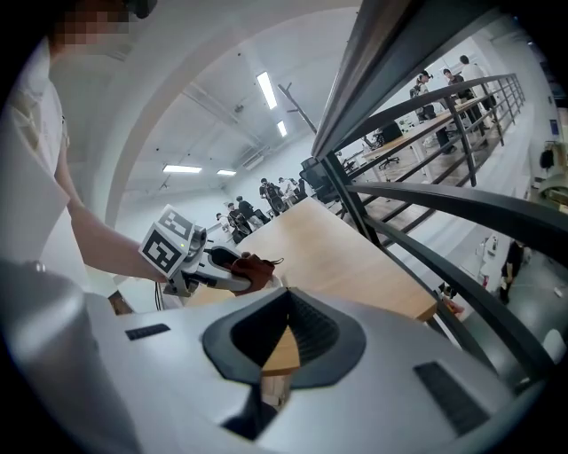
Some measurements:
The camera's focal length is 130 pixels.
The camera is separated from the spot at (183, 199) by 3.610 m.
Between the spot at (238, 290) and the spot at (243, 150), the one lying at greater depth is the spot at (243, 150).
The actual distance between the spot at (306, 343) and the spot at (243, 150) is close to 5.907 m.
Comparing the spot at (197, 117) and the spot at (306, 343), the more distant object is the spot at (197, 117).
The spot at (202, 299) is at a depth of 0.476 m.
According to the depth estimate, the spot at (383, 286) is 0.149 m from the camera.
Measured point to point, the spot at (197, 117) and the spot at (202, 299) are 3.611 m apart.
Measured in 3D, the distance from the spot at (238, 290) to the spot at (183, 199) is 4.751 m.
